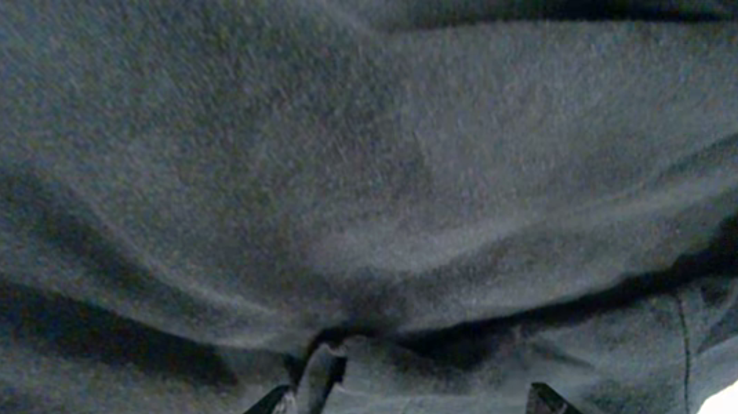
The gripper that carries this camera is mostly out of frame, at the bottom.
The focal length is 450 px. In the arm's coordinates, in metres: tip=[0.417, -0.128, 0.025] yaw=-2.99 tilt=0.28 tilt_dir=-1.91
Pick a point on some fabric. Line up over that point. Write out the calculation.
Fabric: at (506, 193)
Going straight down, the gripper lands at: (401, 366)
Error right in the picture ≈ 0.024 m
Error up in the picture ≈ 0.044 m
Picture right, in the arm's axes = (cos(yaw), sin(yaw)) = (cos(-2.99), sin(-2.99)) = (-0.989, -0.151)
Picture up, in the arm's axes = (-sin(yaw), cos(yaw)) = (0.151, -0.989)
Move = error right × picture right + error up × picture up = 0.024 × (-0.989, -0.151) + 0.044 × (0.151, -0.989) = (-0.017, -0.047) m
Goal = tip + move = (0.417, -0.128) + (-0.017, -0.047) = (0.400, -0.175) m
Length of the move = √((-0.017)² + (-0.047)²) = 0.050 m
Lined up before the move (within 0.02 m)? 0.050 ≥ 0.02, so no
